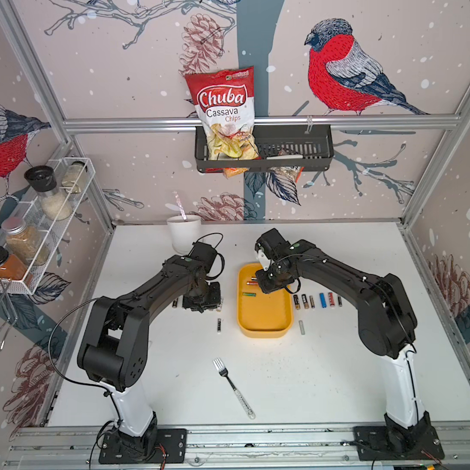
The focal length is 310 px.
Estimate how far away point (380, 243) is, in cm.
118.6
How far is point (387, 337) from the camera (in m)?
0.55
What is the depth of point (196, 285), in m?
0.70
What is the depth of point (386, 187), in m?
1.20
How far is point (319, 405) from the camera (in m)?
0.81
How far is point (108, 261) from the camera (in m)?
1.13
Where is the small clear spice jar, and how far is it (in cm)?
(75, 172), 88.4 cm
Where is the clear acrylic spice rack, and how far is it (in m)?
(53, 194), 0.771 m
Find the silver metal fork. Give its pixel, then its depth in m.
(221, 368), 0.870 m
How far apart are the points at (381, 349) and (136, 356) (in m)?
0.42
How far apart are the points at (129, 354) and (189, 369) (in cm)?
42.1
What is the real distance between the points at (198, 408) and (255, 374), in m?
0.17
